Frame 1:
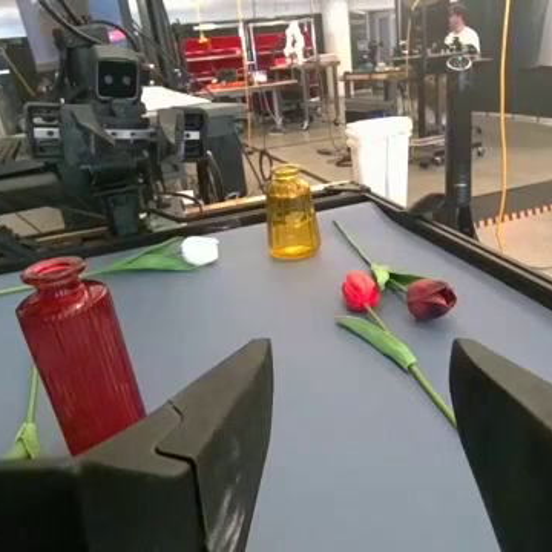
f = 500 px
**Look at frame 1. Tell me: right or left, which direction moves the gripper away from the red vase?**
Right.

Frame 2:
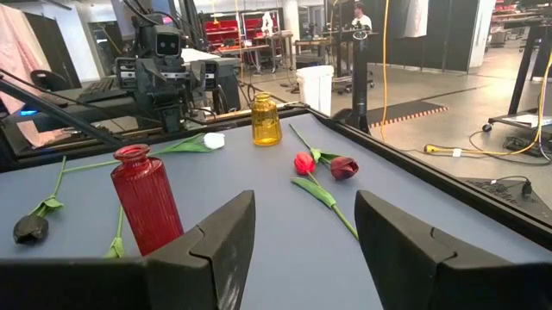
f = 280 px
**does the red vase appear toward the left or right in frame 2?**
Left.

